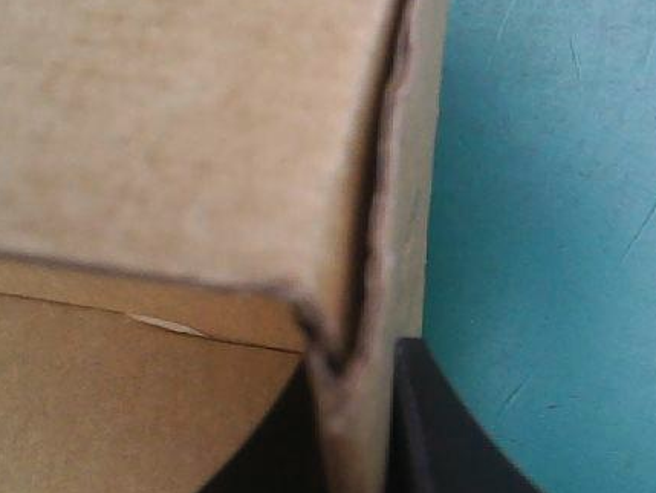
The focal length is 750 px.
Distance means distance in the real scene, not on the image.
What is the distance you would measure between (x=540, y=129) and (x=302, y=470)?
0.196 meters

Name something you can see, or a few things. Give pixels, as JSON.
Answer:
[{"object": "box", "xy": [133, 63]}]

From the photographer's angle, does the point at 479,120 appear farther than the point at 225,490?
Yes

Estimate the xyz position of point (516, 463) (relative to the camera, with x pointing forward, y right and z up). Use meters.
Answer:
(0.269, 0.066, -0.076)

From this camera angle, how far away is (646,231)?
0.247 meters

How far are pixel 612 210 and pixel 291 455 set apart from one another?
194 mm

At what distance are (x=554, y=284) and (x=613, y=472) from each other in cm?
6.6

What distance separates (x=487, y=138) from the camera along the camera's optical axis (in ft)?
0.844

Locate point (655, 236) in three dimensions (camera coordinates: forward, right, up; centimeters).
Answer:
(24.6, 10.8, 0.3)

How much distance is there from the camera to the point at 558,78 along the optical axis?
248 millimetres

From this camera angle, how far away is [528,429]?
266 millimetres

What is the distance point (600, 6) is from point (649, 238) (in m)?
0.078

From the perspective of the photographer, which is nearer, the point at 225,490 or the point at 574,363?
the point at 225,490

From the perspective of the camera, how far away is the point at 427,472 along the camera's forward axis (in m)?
0.083

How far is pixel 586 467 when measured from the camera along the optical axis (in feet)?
0.862

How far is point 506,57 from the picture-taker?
0.252m

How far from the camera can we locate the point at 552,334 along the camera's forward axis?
10.24 inches
